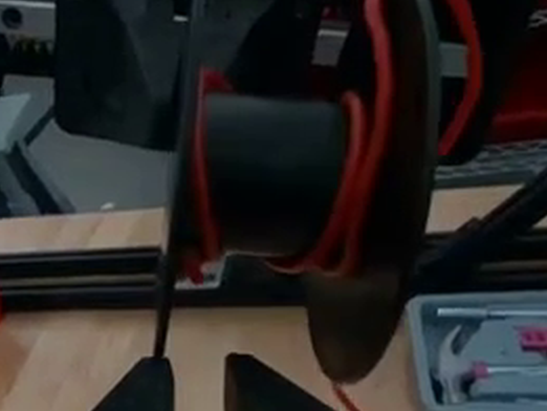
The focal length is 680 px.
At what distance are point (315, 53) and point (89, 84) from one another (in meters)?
0.063

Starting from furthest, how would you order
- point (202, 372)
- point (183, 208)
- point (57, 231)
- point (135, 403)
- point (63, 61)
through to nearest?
point (57, 231), point (202, 372), point (63, 61), point (183, 208), point (135, 403)

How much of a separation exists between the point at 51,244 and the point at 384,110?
2.100ft

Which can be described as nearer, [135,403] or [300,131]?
[135,403]

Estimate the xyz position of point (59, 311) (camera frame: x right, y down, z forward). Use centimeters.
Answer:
(-19.6, 9.6, 59.6)

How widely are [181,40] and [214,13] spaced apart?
1.6cm

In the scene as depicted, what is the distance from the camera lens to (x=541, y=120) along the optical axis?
1.890 metres

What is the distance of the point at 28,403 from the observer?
490mm

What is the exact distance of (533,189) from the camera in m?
0.519

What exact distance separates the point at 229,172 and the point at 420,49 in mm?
34

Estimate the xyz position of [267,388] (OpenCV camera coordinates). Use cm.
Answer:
(-0.1, 2.4, 9.0)

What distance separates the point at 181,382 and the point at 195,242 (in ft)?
1.337

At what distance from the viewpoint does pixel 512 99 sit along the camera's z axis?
192.6 cm

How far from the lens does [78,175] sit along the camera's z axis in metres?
2.784

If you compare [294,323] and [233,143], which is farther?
[294,323]

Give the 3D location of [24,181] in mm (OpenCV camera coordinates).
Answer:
(-485, -50, 1270)

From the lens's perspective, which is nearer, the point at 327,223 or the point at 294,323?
the point at 327,223

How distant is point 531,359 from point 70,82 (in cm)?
38.6

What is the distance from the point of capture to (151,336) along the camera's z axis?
1.811 ft

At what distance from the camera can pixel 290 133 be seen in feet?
0.382

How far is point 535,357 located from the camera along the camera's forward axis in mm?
473

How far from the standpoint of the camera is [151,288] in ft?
1.919

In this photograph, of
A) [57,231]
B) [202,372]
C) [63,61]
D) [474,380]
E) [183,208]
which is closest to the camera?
[183,208]
